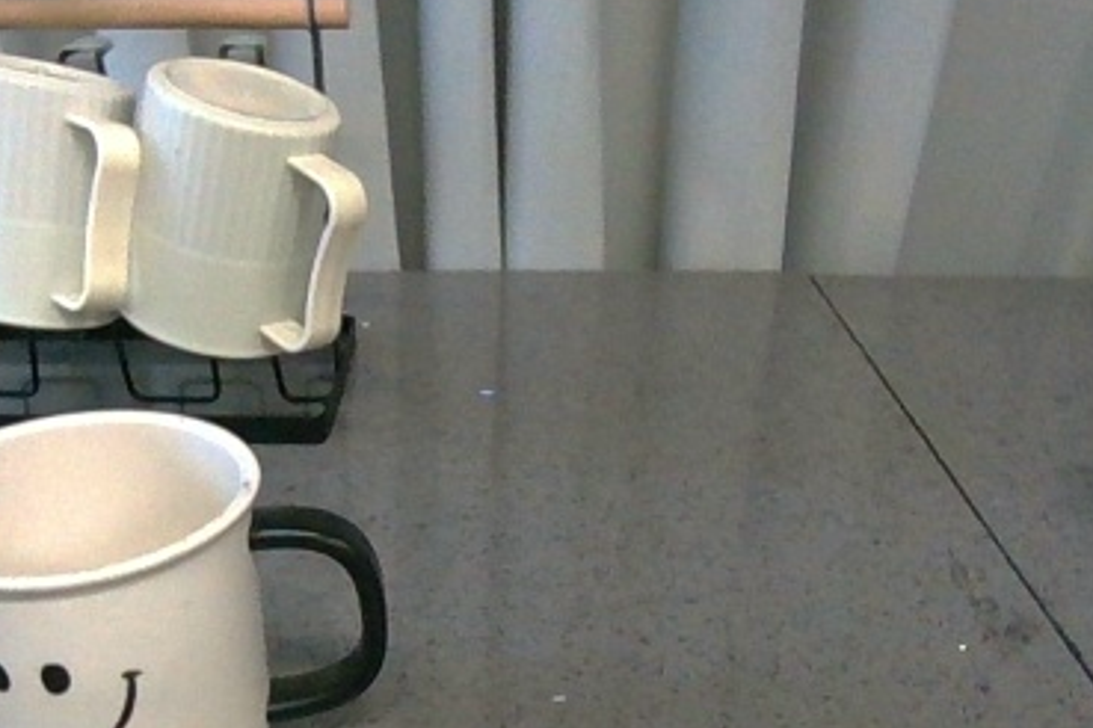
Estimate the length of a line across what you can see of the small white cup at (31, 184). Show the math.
True span ≈ 10.2 cm
Edges: (18, 323), (43, 64)
Apparent span = sqrt((43 - 18)^2 + (323 - 64)^2) = 260 px
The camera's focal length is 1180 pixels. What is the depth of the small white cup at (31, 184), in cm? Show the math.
Distance from the camera = focal length * true span / apparent span = 1180 * 10.2 / 260 = 46.3 cm
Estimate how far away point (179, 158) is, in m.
0.444
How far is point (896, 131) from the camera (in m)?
0.715
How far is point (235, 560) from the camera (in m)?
0.308
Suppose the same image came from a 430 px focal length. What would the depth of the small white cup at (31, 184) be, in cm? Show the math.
Distance from the camera = focal length * true span / apparent span = 430 * 10.2 / 260 = 16.9 cm
